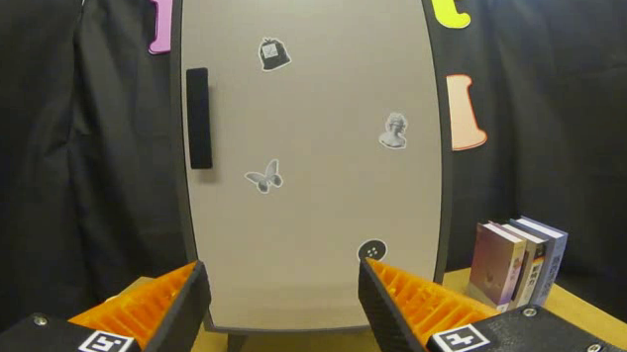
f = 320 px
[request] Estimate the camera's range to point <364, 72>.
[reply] Roughly 14.8 inches.
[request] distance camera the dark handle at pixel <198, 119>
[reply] 14.8 inches from the camera.
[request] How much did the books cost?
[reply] I can't tell their price from the photo.
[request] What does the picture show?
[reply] A pale door with a black handle and several stickers, with books to its right, dark fabric behind and two gripper fingers in front.
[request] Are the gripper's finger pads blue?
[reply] No, they're orange.
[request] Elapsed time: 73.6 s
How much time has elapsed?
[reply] 73.6 s
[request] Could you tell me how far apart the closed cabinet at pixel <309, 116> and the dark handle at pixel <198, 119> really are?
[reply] Straight line: 5.4 inches.
